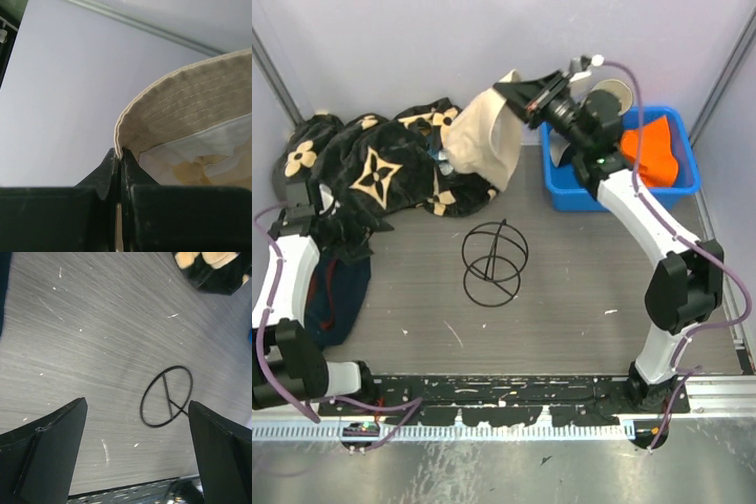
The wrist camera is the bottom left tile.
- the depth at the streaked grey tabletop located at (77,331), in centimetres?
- 26.1 cm from the camera.
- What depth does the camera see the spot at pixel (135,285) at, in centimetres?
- Roughly 27.7 cm.
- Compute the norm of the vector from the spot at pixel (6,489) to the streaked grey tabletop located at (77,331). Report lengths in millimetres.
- Straight line: 217 mm.
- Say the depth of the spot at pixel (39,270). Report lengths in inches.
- Roughly 8.4 in.
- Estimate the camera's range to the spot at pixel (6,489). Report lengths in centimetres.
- Around 6.7 cm.
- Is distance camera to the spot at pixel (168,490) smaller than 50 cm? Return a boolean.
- False
